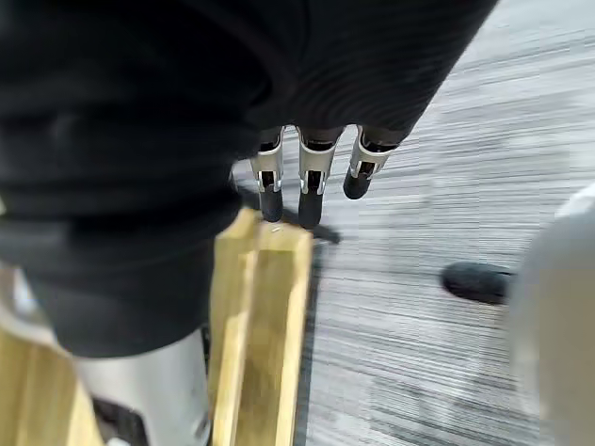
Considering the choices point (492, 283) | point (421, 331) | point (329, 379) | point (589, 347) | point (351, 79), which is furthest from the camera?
point (329, 379)

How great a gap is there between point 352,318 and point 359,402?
16.3cm

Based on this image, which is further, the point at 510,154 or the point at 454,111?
the point at 454,111

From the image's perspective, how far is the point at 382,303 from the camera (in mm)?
580

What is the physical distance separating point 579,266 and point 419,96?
0.188 metres

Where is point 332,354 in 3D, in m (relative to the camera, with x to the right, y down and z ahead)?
(0.077, 0.288, 0.611)

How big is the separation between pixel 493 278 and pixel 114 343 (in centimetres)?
56.3

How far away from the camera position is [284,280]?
1.920 ft

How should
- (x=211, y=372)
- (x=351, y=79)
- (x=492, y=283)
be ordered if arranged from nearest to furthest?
1. (x=351, y=79)
2. (x=211, y=372)
3. (x=492, y=283)

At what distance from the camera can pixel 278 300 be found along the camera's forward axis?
1.915ft

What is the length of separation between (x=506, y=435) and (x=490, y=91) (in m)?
0.604

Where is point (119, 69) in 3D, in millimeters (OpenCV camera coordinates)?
(-23, -20, 37)

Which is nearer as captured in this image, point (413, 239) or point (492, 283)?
point (492, 283)

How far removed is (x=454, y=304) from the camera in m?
0.518

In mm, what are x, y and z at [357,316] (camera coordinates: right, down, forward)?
(127, 201, 601)

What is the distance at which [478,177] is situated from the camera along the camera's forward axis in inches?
21.36

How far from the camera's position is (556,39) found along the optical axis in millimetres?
525

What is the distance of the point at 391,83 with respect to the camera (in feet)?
0.220

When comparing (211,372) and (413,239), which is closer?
(211,372)

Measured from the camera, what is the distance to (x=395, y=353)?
0.549 m

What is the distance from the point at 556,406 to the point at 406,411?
1.327ft

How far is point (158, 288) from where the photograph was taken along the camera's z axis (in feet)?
0.167

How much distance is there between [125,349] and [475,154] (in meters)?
0.641
